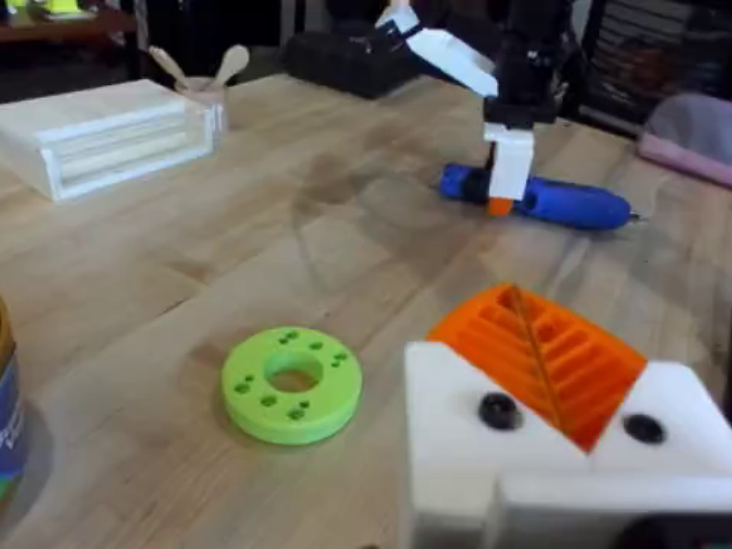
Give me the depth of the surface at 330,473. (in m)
about 0.329 m
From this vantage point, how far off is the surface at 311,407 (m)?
about 0.344 m
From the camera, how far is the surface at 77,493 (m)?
about 0.300 m
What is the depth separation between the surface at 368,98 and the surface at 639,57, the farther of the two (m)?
about 0.800 m
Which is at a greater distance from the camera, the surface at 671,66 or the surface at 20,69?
the surface at 20,69
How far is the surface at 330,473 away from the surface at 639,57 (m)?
about 1.792 m
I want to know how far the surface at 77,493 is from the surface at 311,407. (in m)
about 0.134 m
